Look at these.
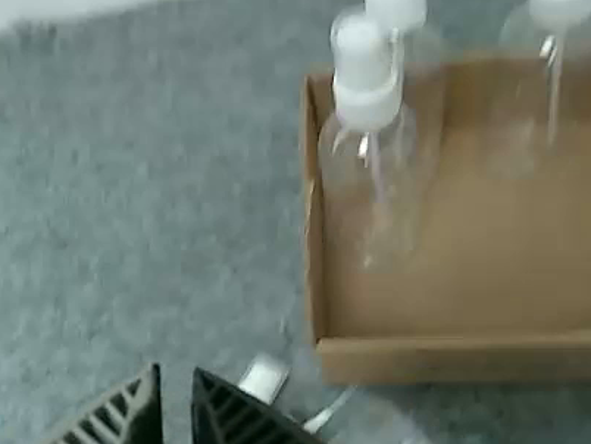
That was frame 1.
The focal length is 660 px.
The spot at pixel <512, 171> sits 36.2 cm from the camera.
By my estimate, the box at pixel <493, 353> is 26.7 cm from the camera.
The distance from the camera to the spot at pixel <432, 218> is 35.3 cm.
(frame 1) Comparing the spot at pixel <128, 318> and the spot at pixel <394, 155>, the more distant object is the spot at pixel <128, 318>.
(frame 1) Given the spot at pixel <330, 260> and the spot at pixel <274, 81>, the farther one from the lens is the spot at pixel <274, 81>.
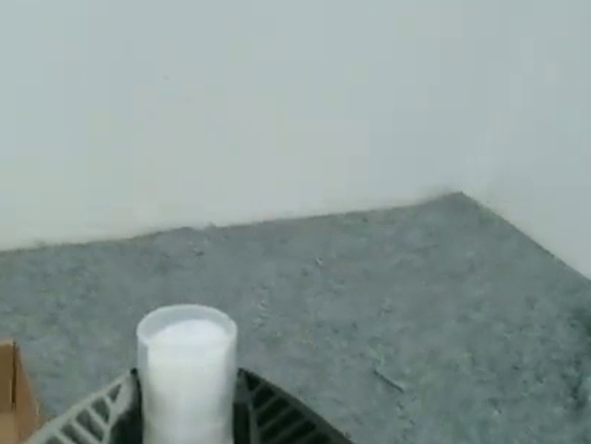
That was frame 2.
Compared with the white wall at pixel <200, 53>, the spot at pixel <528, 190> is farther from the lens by 24.4 cm.
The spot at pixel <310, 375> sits 47.2 cm from the camera.
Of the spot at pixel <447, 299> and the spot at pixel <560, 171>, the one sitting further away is the spot at pixel <560, 171>.
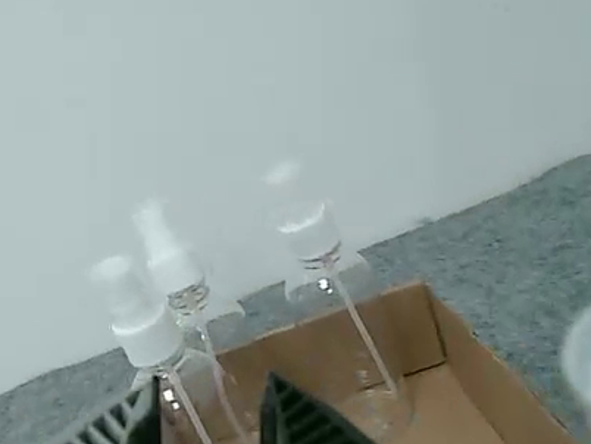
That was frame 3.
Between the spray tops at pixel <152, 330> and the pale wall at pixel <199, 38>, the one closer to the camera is the spray tops.
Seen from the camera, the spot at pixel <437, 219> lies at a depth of 52.9 cm.
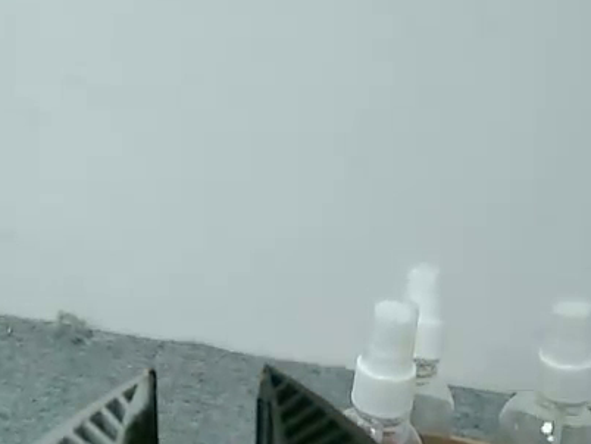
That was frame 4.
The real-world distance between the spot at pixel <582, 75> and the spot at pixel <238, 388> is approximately 29.7 cm.
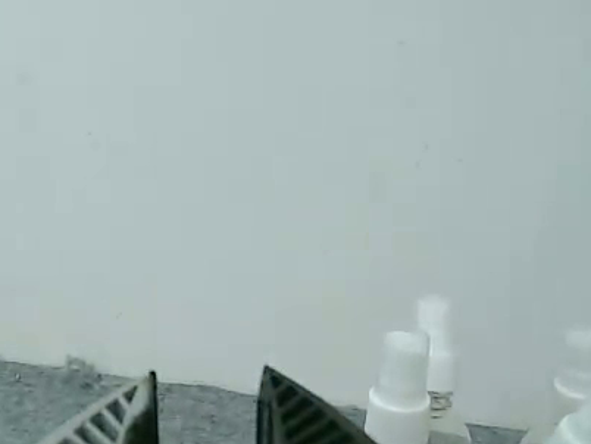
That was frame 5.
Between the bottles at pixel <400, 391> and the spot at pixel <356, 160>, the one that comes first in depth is the bottles at pixel <400, 391>.
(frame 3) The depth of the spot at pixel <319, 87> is 47.3 cm.
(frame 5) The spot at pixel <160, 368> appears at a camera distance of 50.2 cm.
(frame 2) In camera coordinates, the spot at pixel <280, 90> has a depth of 57.4 cm.
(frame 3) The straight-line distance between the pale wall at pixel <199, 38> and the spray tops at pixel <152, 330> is 25.9 cm.
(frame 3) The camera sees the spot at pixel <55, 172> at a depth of 44.0 cm.
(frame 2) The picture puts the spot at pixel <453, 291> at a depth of 62.9 cm.
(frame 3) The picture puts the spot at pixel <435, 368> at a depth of 36.2 cm.
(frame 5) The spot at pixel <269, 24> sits 44.8 cm from the camera.
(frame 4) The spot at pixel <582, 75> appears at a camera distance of 43.9 cm.
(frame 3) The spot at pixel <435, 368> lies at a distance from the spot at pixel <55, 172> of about 27.5 cm.
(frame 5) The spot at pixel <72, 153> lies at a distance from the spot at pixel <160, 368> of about 17.6 cm.
